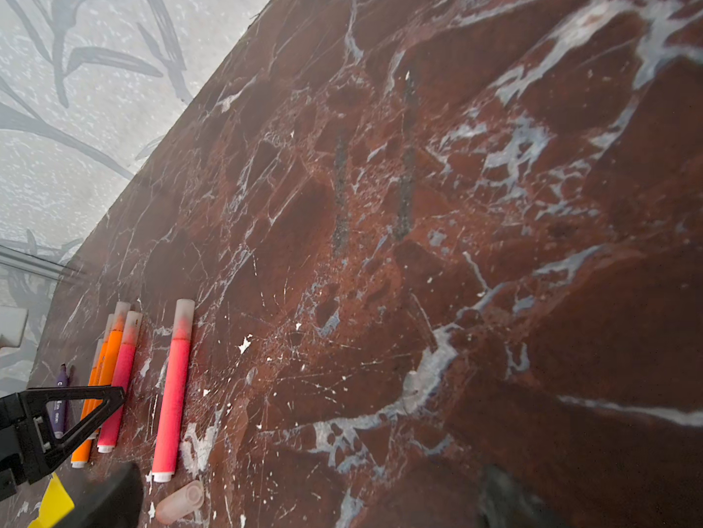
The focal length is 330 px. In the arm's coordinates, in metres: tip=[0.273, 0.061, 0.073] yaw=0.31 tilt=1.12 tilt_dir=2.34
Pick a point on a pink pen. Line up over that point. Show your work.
Pink pen: at (132, 325)
Where the gripper would land: (407, 473)
Gap right in the image ~ -0.304 m
Gap up in the image ~ 0.137 m
Image right, in the arm's axes = (cos(yaw), sin(yaw)) = (cos(0.31), sin(0.31)) = (0.952, 0.305)
Image up, in the arm's axes = (-sin(yaw), cos(yaw)) = (-0.305, 0.952)
Move = gap right * image right + gap up * image up = -0.304 * (0.952, 0.305) + 0.137 * (-0.305, 0.952) = (-0.331, 0.038) m
Goal = tip + move = (0.273, 0.061) + (-0.331, 0.038) = (-0.058, 0.099) m
Length of the move = sqrt((-0.331)**2 + 0.038**2) = 0.333 m
Lined up to begin with (within 0.02 m)? 0.333 >= 0.02, so no
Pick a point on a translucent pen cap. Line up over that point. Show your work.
Translucent pen cap: at (184, 304)
Where the gripper would land: (407, 473)
Gap right in the image ~ -0.186 m
Gap up in the image ~ 0.124 m
Image right, in the arm's axes = (cos(yaw), sin(yaw)) = (cos(0.31), sin(0.31)) = (0.952, 0.305)
Image up, in the arm's axes = (-sin(yaw), cos(yaw)) = (-0.305, 0.952)
Move = gap right * image right + gap up * image up = -0.186 * (0.952, 0.305) + 0.124 * (-0.305, 0.952) = (-0.215, 0.061) m
Goal = tip + move = (0.273, 0.061) + (-0.215, 0.061) = (0.058, 0.122) m
Length of the move = sqrt((-0.215)**2 + 0.061**2) = 0.223 m
Lined up to begin with (within 0.02 m)? 0.223 >= 0.02, so no
